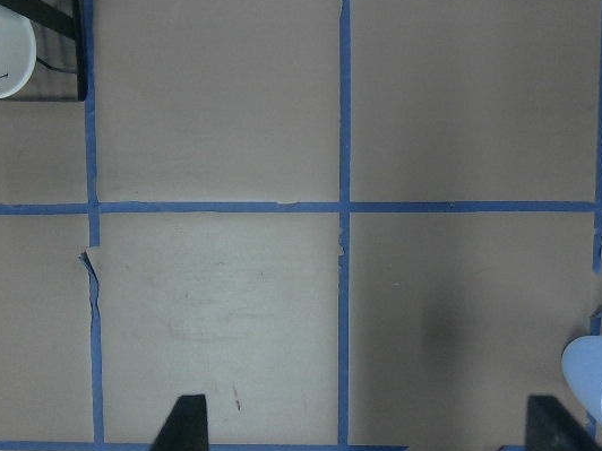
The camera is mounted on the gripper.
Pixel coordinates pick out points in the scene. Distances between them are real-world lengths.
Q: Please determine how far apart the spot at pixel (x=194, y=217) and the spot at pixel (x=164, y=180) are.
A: 4.5 cm
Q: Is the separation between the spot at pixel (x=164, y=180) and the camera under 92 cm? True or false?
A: true
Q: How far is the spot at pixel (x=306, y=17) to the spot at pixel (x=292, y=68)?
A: 4.9 cm
